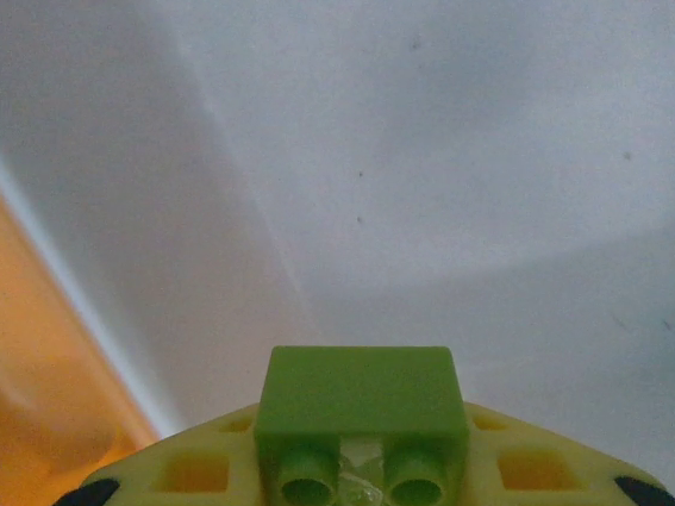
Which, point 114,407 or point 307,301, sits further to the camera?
point 114,407

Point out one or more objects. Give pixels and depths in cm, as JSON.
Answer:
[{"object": "lime green brick", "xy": [361, 411], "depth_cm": 6.8}]

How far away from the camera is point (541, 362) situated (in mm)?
156

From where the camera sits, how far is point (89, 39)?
0.475ft

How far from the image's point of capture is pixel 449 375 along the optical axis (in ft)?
0.24

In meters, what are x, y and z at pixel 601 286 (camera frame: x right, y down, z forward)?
(0.081, 0.010, 0.138)

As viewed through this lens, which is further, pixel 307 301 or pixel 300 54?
pixel 307 301

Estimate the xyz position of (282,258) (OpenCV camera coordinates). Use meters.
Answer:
(-0.019, 0.002, 0.161)

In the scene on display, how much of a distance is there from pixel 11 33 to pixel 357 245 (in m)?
0.13

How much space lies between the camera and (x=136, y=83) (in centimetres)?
14.6

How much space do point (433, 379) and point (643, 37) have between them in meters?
0.10

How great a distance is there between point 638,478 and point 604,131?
0.302 feet

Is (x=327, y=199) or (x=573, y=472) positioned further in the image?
(x=327, y=199)

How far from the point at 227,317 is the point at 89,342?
0.07 m

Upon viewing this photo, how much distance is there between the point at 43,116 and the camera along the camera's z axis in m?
0.16

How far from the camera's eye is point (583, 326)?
0.15 metres

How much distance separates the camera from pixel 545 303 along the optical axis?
0.15 m

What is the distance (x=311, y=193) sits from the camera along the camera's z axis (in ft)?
0.49
